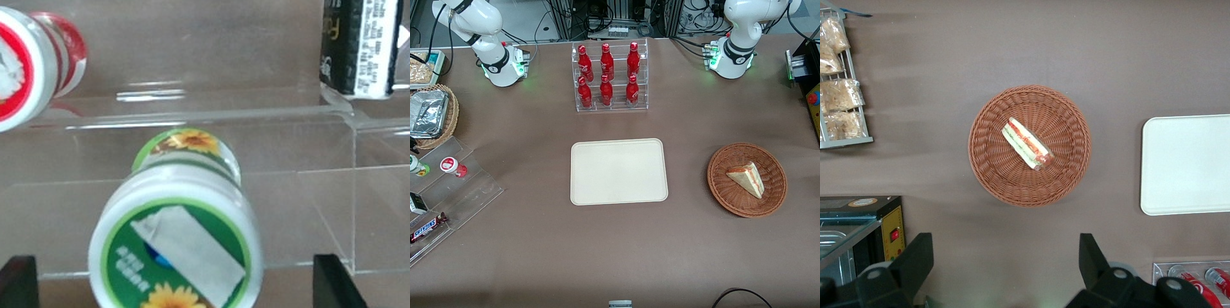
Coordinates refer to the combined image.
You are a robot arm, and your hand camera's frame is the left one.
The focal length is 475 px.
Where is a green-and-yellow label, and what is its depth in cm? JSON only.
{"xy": [176, 259], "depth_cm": 14.3}
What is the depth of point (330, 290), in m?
0.117
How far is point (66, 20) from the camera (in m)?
0.283
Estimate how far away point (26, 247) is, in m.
0.232
